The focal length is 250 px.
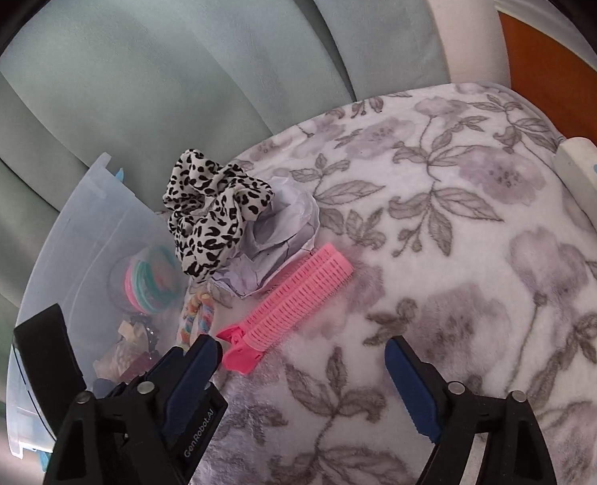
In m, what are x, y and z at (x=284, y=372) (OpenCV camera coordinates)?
(-0.009, 0.078, 0.132)

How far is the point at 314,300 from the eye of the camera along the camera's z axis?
0.453 feet

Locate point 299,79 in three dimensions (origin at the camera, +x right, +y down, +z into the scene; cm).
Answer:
(0.1, -17.3, 21.6)

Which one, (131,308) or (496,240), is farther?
(131,308)

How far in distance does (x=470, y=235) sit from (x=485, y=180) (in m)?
0.049

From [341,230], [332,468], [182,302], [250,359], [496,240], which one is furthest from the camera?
[182,302]

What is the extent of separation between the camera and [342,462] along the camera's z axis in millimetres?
84

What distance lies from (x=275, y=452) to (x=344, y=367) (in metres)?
0.069

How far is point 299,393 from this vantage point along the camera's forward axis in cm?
11.9

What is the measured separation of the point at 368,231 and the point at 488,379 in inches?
4.55

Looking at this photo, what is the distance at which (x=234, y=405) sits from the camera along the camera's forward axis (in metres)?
0.134

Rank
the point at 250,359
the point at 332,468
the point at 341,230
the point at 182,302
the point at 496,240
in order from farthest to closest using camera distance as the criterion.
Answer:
the point at 182,302, the point at 341,230, the point at 250,359, the point at 496,240, the point at 332,468

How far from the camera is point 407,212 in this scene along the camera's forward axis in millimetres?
147

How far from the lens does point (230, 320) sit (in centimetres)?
17.8

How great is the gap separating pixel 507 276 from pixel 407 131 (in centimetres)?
15.4

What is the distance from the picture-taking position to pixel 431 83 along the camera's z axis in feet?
0.688

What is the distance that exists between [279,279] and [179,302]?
139 mm

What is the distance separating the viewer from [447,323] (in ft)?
0.329

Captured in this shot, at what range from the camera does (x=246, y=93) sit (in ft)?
0.741

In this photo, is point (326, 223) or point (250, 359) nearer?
point (250, 359)

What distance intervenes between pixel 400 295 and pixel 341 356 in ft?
0.153

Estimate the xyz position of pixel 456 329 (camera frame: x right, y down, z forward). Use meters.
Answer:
(0.078, 0.041, 0.096)

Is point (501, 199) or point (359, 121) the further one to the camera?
point (359, 121)
